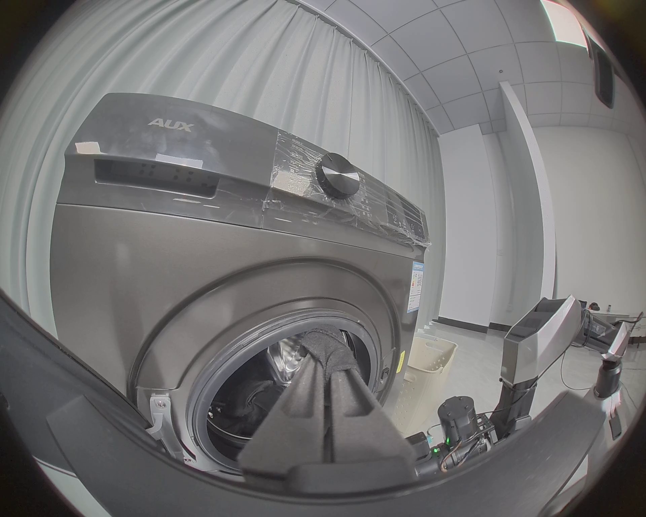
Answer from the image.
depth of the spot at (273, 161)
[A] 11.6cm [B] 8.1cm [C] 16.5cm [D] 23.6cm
[C]
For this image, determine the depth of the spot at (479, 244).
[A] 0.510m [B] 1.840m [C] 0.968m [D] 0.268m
[B]
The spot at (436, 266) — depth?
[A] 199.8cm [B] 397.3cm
[A]
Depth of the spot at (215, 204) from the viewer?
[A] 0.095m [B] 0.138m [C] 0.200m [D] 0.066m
[B]
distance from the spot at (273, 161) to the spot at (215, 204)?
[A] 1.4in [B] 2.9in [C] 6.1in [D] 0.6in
[B]
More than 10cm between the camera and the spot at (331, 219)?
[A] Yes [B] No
[A]
